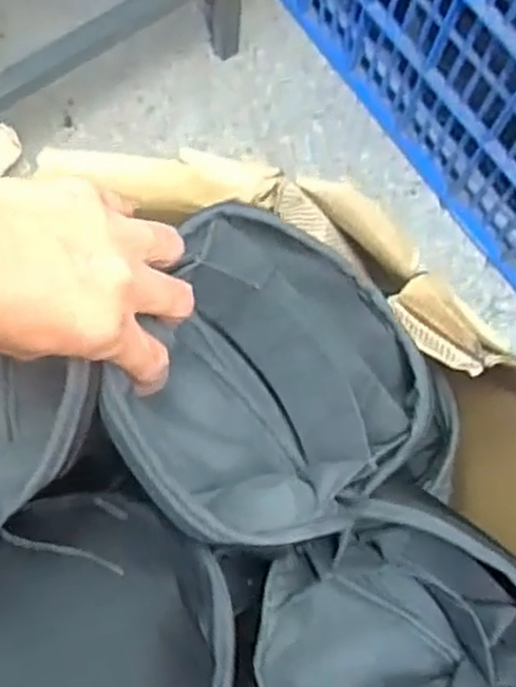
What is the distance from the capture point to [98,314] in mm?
290

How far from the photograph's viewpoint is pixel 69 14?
1219 millimetres

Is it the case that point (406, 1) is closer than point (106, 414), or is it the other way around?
point (106, 414)

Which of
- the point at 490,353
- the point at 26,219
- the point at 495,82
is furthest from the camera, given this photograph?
the point at 495,82

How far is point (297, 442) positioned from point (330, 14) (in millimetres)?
971

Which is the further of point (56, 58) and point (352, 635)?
point (56, 58)

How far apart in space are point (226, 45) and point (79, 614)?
106.4 centimetres

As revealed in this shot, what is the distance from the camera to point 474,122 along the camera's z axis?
1045 millimetres

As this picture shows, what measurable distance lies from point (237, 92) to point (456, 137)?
1.149ft

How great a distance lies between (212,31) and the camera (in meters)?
1.228

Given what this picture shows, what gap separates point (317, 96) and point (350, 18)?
0.133m

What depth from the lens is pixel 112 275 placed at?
0.973 ft

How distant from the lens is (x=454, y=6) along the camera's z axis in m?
0.957

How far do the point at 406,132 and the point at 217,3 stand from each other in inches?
13.83

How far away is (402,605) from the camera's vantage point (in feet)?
1.632

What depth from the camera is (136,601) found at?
13.76 inches

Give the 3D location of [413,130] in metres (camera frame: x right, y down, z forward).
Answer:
(0.225, -0.313, 1.184)

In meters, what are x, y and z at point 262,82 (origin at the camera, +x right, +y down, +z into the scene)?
(0.004, -0.407, 1.244)

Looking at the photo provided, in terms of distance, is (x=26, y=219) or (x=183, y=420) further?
(x=183, y=420)

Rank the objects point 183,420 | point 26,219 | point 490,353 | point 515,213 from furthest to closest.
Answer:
point 515,213 > point 490,353 > point 183,420 > point 26,219

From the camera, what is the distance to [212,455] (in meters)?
0.392

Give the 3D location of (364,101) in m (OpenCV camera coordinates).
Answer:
(0.161, -0.370, 1.231)
